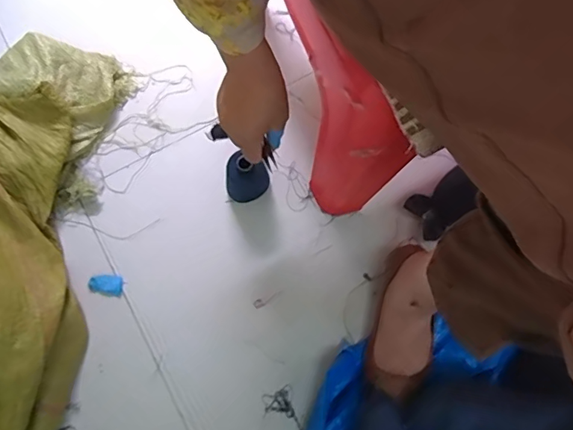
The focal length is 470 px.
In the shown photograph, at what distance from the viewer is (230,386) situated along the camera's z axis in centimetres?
68.7

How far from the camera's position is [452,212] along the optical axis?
28.57 inches

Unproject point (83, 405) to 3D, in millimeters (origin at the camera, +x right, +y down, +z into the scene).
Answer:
(-294, 275, 668)

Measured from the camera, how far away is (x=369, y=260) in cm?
73.2

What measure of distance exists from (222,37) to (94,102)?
40.5 cm

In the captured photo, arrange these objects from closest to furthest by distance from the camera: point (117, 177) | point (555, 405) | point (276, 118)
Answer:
point (276, 118) < point (555, 405) < point (117, 177)

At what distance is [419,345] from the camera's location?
25.62 inches

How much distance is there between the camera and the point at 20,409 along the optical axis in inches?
23.00

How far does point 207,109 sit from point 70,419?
0.511 metres

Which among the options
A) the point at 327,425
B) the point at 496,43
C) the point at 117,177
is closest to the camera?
the point at 496,43

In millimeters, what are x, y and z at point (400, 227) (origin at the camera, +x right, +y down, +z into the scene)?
(176, 19, 737)

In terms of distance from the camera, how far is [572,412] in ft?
1.947

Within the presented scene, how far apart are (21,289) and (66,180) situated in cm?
18.2

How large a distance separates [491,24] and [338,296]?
1.807 feet

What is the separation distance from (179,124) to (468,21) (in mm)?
597

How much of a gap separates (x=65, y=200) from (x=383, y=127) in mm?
501

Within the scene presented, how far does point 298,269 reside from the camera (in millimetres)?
731

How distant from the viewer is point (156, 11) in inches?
35.78

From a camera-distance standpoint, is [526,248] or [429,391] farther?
[429,391]

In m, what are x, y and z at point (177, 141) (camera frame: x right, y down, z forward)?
(-0.176, -0.119, 0.747)

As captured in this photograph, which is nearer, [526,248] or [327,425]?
[526,248]

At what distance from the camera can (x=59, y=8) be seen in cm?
86.5

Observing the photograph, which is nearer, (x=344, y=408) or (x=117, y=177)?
(x=344, y=408)
